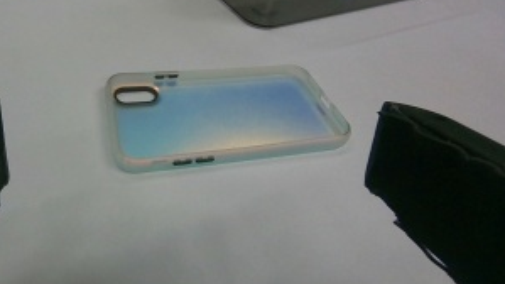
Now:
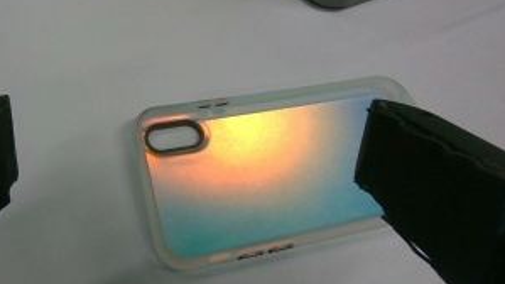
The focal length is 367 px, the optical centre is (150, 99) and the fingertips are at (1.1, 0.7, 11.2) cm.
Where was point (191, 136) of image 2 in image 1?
[149, 96]
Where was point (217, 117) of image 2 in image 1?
[169, 86]
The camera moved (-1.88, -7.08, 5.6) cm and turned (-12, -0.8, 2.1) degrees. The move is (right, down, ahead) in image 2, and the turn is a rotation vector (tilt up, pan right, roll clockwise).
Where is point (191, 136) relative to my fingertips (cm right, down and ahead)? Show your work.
Match in image 1: (149, 96)
Lens distortion: small
Corrected for the turn = (149, 96) rotated by (12, 0.8, -2.1) degrees = (153, 18)
Shift in y = 18 − 136 = -118 px
Pixels from centre = 18 − 99 = -81 px
Depth = (focal length × move down − pixels from centre × move ahead) / shift = (367 × (-7.08) − (-81) × 5.6) / (-118) = (-2598.36 − (-453.6)) / (-118) = -2144.76 / (-118) = 18.2 cm
Right of the camera = (x − centre x) × depth / focal length = (191 − 150) × 18.2 / 367 = 2.0 cm
Down from the camera = (y − centre y) × depth / focal length = (136 − 99) × 18.2 / 367 = 1.8 cm
From the fingertips = (right, down, depth) − fingertips = (2.0, 1.8, 18.2) − (1.1, 0.7, 11.2) = (0.9, 1.1, 7.0) cm
Between the fingers? no
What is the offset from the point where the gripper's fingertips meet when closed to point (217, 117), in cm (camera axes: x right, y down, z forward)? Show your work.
Match in image 1: (169, 86)
Lens distortion: small
Corrected for the turn = (169, 86) rotated by (12, 0.8, -2.1) degrees = (173, 6)
Shift in y = 6 − 117 = -111 px
Pixels from centre = 6 − 99 = -93 px
Depth = (focal length × move down − pixels from centre × move ahead) / shift = (367 × (-7.08) − (-93) × 5.6) / (-111) = (-2598.36 − (-520.8)) / (-111) = -2077.56 / (-111) = 18.7 cm
Right of the camera = (x − centre x) × depth / focal length = (217 − 150) × 18.7 / 367 = 3.4 cm
Down from the camera = (y − centre y) × depth / focal length = (117 − 99) × 18.7 / 367 = 0.9 cm
From the fingertips = (right, down, depth) − fingertips = (3.4, 0.9, 18.7) − (1.1, 0.7, 11.2) = (2.3, 0.2, 7.5) cm
Between the fingers? no
